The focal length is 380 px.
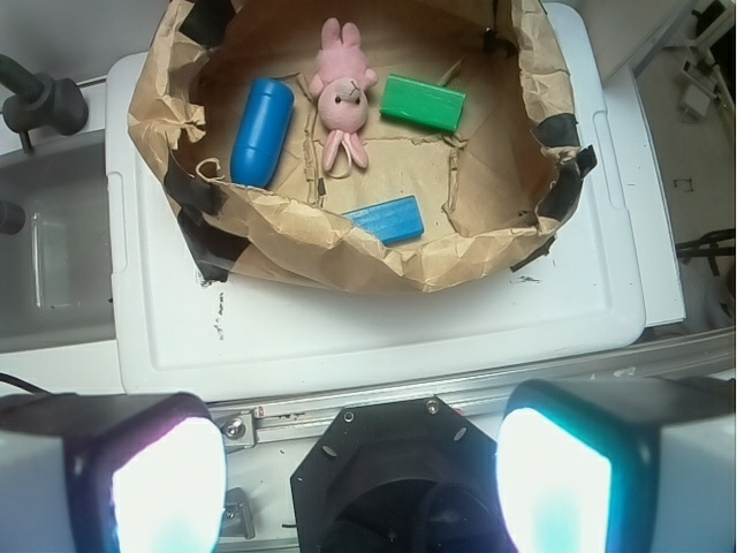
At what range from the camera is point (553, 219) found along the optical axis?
0.646 feet

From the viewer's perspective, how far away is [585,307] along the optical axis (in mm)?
290

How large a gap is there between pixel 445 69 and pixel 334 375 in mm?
258

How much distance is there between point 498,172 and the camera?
295mm

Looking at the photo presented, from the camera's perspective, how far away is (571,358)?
0.289 m

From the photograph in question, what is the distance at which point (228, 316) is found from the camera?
0.296m

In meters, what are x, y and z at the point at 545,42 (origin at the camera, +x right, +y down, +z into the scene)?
(0.110, -0.135, 0.202)

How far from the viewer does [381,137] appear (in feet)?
0.993

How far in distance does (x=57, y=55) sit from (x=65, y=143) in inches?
2.96

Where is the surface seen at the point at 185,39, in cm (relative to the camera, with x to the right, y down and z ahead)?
(-9.5, -14.0, 20.9)

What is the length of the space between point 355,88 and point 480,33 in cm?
11.3

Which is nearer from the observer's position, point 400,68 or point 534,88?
point 534,88

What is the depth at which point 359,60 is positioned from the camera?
28.1cm

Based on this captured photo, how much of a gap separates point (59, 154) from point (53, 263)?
0.325ft

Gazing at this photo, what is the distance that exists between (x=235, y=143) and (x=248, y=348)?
0.156m

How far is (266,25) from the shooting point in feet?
0.918

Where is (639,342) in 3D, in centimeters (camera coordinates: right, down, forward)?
(23.4, 4.9, 29.2)

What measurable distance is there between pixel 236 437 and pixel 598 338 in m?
0.289

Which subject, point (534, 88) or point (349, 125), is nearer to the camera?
point (534, 88)

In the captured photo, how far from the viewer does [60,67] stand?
0.310 m
